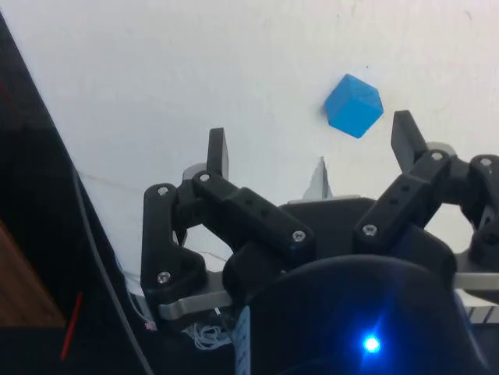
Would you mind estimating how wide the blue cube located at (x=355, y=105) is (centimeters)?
I'd put it at 6.9 centimeters.

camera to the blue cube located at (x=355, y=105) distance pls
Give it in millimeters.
That's 571 millimeters.

